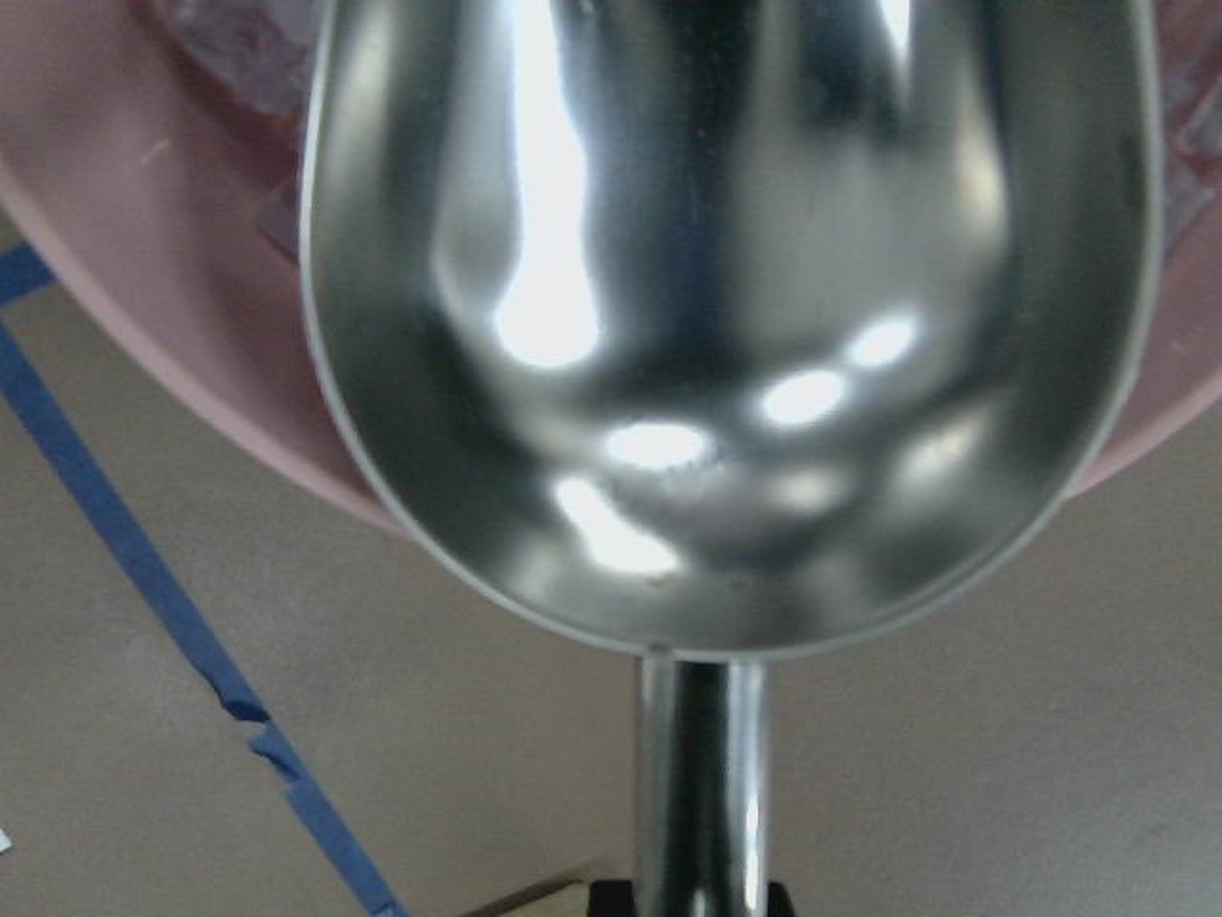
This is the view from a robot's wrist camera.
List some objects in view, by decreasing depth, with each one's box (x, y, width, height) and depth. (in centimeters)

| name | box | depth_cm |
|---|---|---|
| blue tape | [0, 246, 407, 671] | 20.7 |
| blue tape | [0, 245, 53, 63] | 19.9 |
| pink bowl | [0, 0, 1222, 527] | 12.6 |

